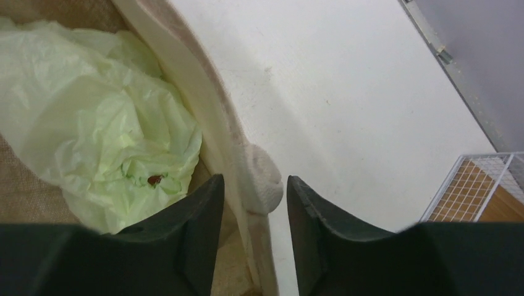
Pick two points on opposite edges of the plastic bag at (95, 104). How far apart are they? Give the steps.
True span ~ 14.9 cm
Edge pixels: (16, 155), (157, 65)
Apparent span = sqrt((157 - 16)**2 + (155 - 65)**2) = 167 px
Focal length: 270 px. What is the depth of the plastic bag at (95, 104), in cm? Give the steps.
Distance = focal length * true span / apparent span = 270 * 14.9 / 167 = 24.1 cm
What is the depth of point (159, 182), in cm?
24.9
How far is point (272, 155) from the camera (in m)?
0.398
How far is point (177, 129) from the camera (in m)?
0.281
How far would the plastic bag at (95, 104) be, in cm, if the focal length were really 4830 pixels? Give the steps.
Distance = focal length * true span / apparent span = 4830 * 14.9 / 167 = 430.9 cm
